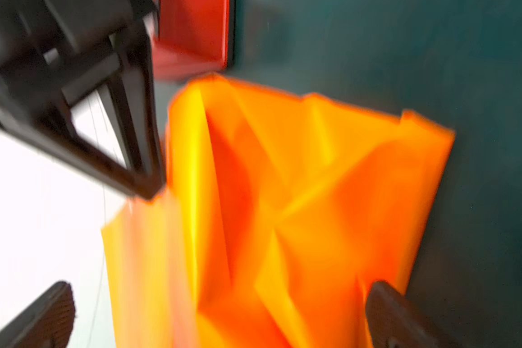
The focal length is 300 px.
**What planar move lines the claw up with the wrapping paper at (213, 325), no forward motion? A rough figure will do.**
0 cm left; 2 cm down

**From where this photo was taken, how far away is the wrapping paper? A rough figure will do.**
Around 11 cm

